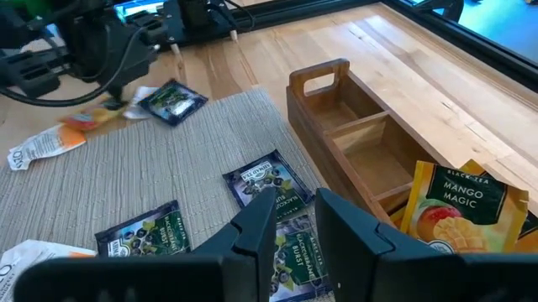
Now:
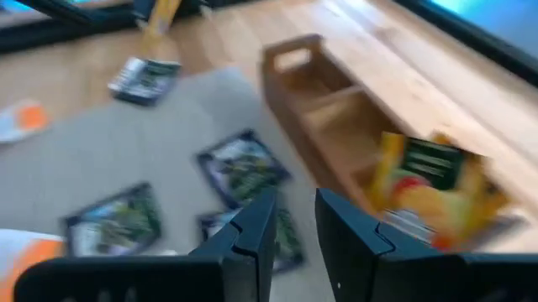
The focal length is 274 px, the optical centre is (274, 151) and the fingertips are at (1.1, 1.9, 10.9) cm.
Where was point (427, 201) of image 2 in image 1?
[459, 233]
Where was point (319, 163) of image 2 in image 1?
[346, 188]
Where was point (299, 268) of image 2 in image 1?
[326, 295]
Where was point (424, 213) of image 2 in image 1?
[456, 245]
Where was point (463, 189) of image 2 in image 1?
[498, 221]
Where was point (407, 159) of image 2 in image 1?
[438, 187]
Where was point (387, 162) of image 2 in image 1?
[417, 189]
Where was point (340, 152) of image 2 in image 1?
[368, 177]
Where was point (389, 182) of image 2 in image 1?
[419, 210]
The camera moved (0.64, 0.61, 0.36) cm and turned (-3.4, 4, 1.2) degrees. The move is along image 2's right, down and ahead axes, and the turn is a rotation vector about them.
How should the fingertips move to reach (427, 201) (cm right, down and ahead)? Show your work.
In image 1: (459, 233)
Lens distortion: small
Corrected for the turn = (459, 233) rotated by (3.4, -4, -1.2) degrees = (431, 209)
Shift in y = 209 - 201 = 8 px, too small to triangulate
Depth by eye ≈ 17.9 cm
Right of the camera = (x - centre x) · depth / focal length = (427 - 274) · 17.9 / 274 = 10.0 cm
Down from the camera = (y - centre y) · depth / focal length = (201 - 151) · 17.9 / 274 = 3.3 cm
Offset = (right, down, depth) - fingertips = (10.0, 3.3, 17.9) - (1.1, 1.9, 10.9) = (8.9, 1.4, 7.0) cm
Would the fingertips close on that exact spot? no
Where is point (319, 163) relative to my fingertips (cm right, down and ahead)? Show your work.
In image 1: (346, 188)
Lens distortion: small
Corrected for the turn = (346, 188) rotated by (3.4, -4, -1.2) degrees = (326, 170)
Shift in x = 326 - 319 = 7 px, too small to triangulate
Depth by eye ≈ 22.5 cm
Right of the camera = (x - centre x) · depth / focal length = (319 - 274) · 22.5 / 274 = 3.7 cm
Down from the camera = (y - centre y) · depth / focal length = (163 - 151) · 22.5 / 274 = 1.0 cm
Offset = (right, down, depth) - fingertips = (3.7, 1.0, 22.5) - (1.1, 1.9, 10.9) = (2.6, -0.9, 11.6) cm
Would the fingertips close on that exact spot? no
